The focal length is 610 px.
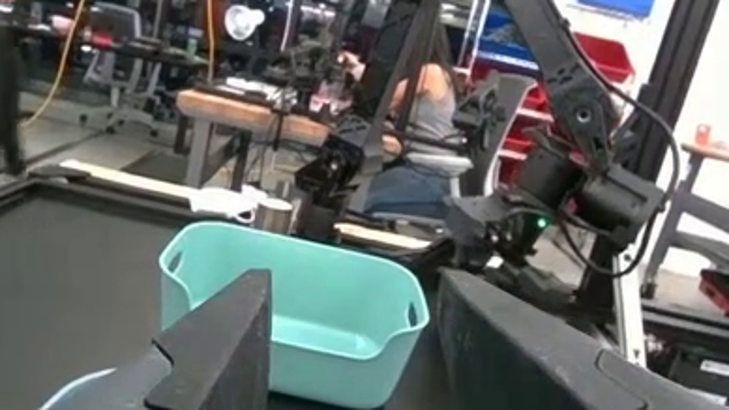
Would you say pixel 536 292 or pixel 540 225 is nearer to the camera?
pixel 540 225

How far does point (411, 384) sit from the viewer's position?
20.85 inches

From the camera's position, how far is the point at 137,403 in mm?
59

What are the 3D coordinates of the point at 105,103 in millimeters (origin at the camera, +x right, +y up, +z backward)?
(-1687, 659, -3784)

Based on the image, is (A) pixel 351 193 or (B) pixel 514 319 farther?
(A) pixel 351 193

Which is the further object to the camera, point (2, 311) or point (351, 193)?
point (351, 193)

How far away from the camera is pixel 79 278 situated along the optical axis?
57.2cm

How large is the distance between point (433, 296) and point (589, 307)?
200mm

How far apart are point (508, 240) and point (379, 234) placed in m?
0.245

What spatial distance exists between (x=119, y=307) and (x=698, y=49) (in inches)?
29.19

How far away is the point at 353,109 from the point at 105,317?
386mm

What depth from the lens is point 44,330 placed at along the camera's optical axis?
0.464 meters

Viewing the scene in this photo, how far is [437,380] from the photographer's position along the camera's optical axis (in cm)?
54.8

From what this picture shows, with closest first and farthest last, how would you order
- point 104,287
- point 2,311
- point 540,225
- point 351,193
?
1. point 2,311
2. point 104,287
3. point 540,225
4. point 351,193

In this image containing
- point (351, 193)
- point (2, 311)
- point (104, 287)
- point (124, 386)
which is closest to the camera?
point (124, 386)

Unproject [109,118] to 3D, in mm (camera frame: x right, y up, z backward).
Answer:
(-1664, 561, -3791)

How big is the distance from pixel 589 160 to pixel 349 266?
266 millimetres

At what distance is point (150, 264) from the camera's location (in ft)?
2.118

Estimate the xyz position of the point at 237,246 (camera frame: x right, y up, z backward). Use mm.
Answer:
(-125, -40, -580)

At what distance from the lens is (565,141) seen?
0.654 metres

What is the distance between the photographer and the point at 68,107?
3.758 meters

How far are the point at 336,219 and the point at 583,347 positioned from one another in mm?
716

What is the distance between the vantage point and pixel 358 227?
3.053ft
